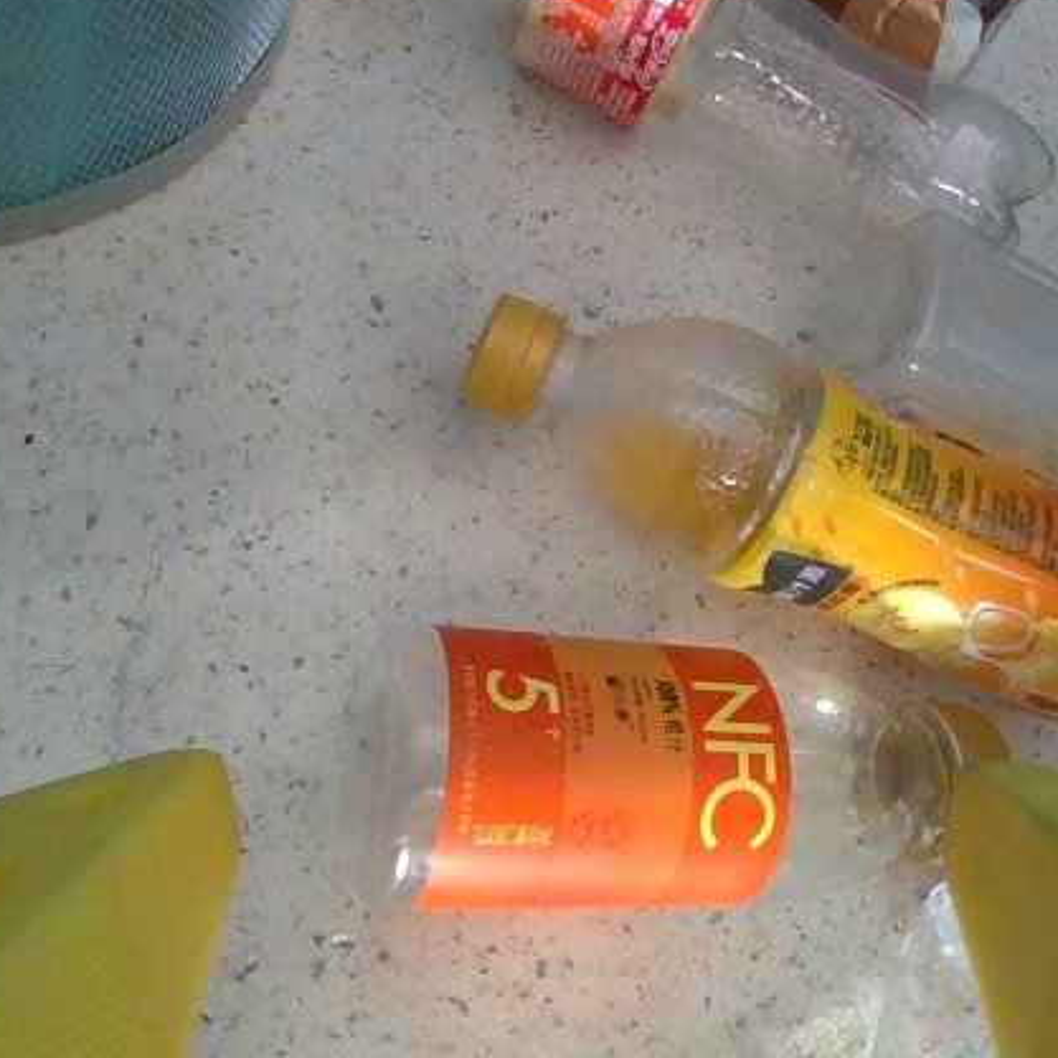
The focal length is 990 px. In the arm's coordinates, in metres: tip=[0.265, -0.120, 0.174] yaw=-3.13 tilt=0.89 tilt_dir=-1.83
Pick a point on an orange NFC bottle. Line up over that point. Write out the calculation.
Orange NFC bottle: pixel (600, 805)
Going straight down, the gripper lands at: (420, 822)
Error right in the picture ≈ 0.035 m
Error up in the picture ≈ 0.004 m
Picture right, in the arm's axes = (cos(yaw), sin(yaw)) = (cos(-3.13), sin(-3.13)) = (-1.000, -0.012)
Picture up, in the arm's axes = (-sin(yaw), cos(yaw)) = (0.012, -1.000)
Move = error right × picture right + error up × picture up = 0.035 × (-1.000, -0.012) + 0.004 × (0.012, -1.000) = (-0.035, -0.004) m
Goal = tip + move = (0.265, -0.120) + (-0.035, -0.004) = (0.230, -0.124) m
Length of the move = √((-0.035)² + (-0.004)²) = 0.035 m
Lined up already (within 0.02 m)? 0.035 ≥ 0.02, so no
